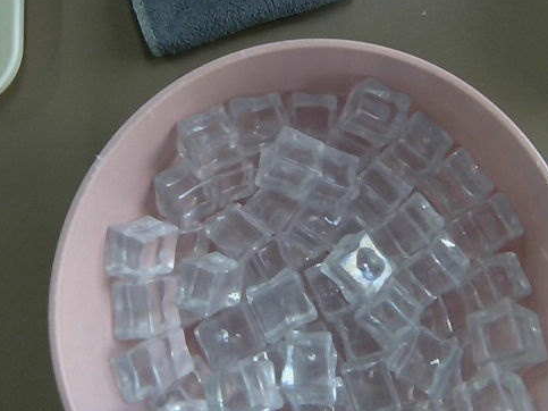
Prompt: Any idea how wide the ice at 141,245 is? [centimetres] A rough figure will do.
Response: 3 cm

Prompt: What distance is the pink bowl from the camera at?
A: 21 cm
B: 137 cm
C: 40 cm
D: 74 cm
Response: A

